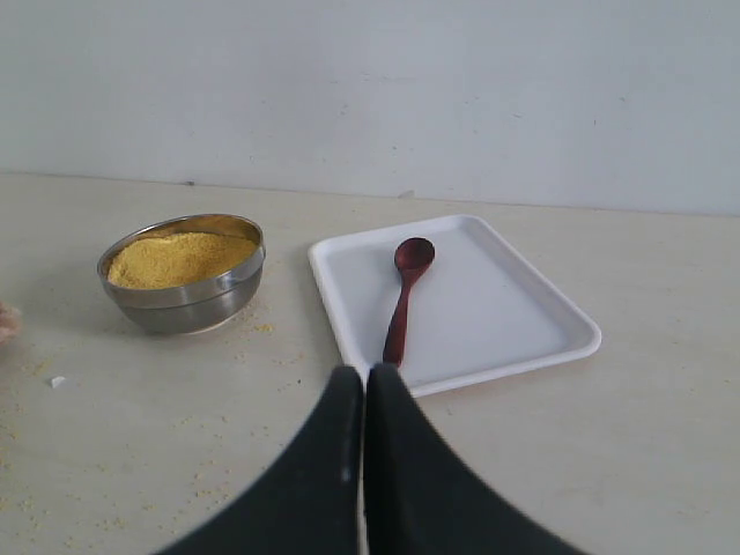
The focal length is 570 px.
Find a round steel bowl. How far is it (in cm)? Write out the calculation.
Pixel: (193, 306)
Opposite edges: (108, 294), (265, 255)
Apparent size = sqrt((265 - 108)^2 + (294 - 255)^2) = 162 px
Real size: about 12.7 cm
Distance from the camera = focal length * real size / apparent size = 570 * 12.7 / 162 = 44.7 cm
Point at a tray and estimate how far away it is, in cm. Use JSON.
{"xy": [489, 318], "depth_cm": 48.2}
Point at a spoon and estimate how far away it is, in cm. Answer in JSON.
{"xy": [414, 253], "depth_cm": 56.2}
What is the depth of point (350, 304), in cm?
51.8
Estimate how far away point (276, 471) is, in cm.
7.8
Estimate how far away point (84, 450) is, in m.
0.392
